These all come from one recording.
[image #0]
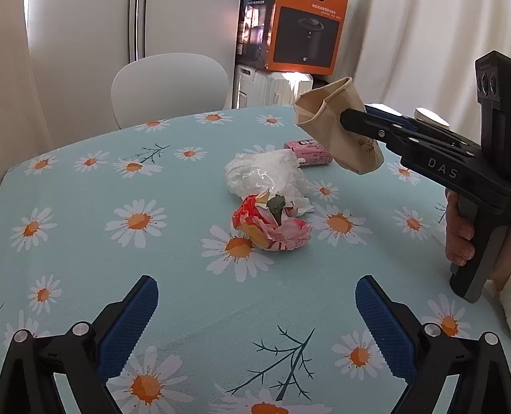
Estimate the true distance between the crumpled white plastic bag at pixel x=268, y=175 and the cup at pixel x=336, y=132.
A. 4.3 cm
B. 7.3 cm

B. 7.3 cm

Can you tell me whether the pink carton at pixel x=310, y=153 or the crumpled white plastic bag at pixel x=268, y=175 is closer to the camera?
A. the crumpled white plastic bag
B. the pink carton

A. the crumpled white plastic bag

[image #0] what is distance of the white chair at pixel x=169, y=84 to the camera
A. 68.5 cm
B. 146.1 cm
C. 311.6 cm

A. 68.5 cm

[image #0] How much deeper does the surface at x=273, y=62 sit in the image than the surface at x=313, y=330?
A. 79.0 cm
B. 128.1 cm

A. 79.0 cm

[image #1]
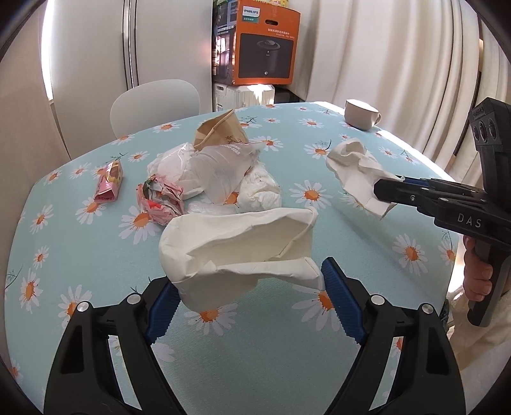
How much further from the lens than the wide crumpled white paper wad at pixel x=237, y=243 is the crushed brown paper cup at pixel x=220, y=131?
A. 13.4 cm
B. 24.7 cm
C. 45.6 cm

A. 13.4 cm

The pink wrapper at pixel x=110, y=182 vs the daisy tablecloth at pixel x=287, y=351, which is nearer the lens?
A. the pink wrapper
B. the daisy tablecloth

B. the daisy tablecloth

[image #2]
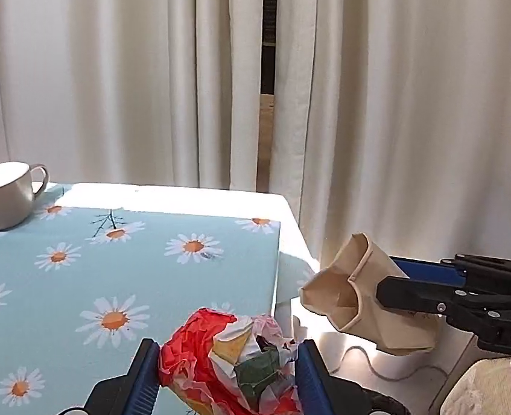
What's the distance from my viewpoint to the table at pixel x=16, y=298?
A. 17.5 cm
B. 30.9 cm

B. 30.9 cm

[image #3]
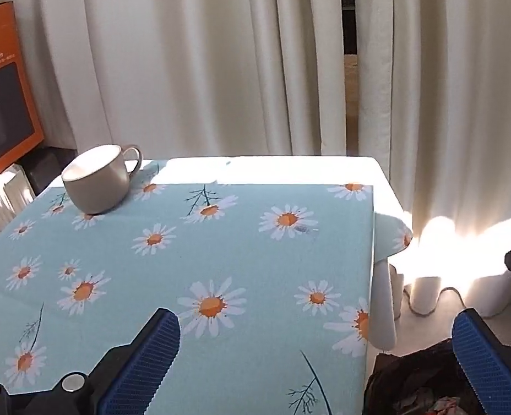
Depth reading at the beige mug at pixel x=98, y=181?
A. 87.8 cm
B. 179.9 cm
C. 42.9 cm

C. 42.9 cm

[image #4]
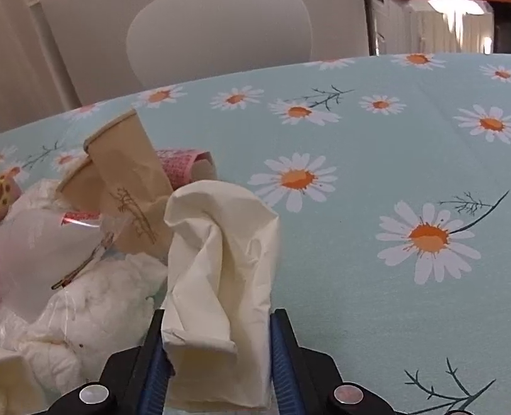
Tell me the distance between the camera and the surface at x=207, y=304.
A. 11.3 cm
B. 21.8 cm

A. 11.3 cm

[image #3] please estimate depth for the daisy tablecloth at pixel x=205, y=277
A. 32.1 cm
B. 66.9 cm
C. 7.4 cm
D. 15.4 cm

A. 32.1 cm

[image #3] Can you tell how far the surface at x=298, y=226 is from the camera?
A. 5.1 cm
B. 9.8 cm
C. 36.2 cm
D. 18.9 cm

C. 36.2 cm

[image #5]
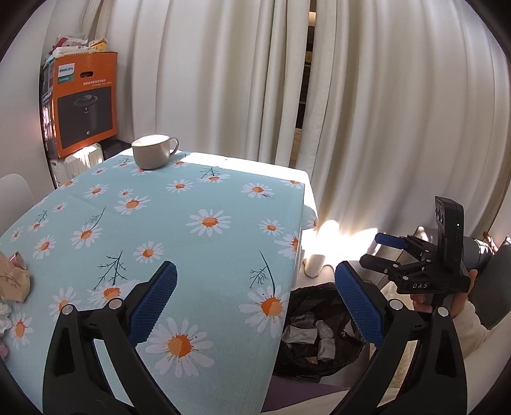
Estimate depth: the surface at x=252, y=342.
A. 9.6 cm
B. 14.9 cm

B. 14.9 cm

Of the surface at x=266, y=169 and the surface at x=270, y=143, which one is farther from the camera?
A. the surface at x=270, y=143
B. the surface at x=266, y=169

A. the surface at x=270, y=143

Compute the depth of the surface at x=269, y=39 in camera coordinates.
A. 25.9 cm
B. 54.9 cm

B. 54.9 cm

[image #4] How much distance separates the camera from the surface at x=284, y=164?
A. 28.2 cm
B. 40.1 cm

A. 28.2 cm

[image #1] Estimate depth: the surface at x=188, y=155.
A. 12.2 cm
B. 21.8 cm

B. 21.8 cm

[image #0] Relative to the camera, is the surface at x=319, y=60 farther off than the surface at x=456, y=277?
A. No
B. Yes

B. Yes

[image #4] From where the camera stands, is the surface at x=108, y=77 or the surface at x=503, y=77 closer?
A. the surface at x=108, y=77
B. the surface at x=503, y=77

B. the surface at x=503, y=77

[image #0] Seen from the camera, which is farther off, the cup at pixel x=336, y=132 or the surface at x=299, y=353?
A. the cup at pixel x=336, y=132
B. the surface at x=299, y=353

A. the cup at pixel x=336, y=132

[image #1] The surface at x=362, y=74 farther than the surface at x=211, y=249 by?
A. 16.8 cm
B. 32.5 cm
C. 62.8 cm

C. 62.8 cm

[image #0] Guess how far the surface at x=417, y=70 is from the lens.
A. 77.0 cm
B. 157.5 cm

A. 77.0 cm

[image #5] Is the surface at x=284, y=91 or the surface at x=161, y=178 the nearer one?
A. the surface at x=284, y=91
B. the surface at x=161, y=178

B. the surface at x=161, y=178

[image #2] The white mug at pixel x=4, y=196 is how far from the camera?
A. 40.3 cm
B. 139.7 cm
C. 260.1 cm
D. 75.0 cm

A. 40.3 cm

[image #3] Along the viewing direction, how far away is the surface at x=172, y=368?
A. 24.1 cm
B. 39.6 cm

A. 24.1 cm

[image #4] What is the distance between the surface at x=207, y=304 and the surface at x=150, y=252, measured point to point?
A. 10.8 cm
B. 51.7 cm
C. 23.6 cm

A. 10.8 cm

